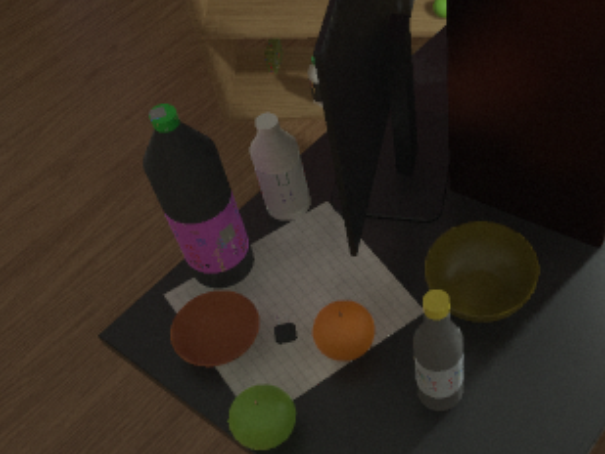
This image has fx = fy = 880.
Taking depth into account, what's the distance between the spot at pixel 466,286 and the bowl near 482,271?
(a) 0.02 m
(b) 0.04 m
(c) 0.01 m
(b) 0.04 m
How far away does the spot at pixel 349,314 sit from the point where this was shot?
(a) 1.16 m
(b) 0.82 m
(a) 1.16 m
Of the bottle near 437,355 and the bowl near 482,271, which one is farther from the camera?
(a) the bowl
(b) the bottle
(a) the bowl
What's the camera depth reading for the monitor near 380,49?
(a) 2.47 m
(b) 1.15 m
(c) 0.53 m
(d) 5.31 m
(b) 1.15 m
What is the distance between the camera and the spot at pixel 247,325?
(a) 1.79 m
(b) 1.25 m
(b) 1.25 m
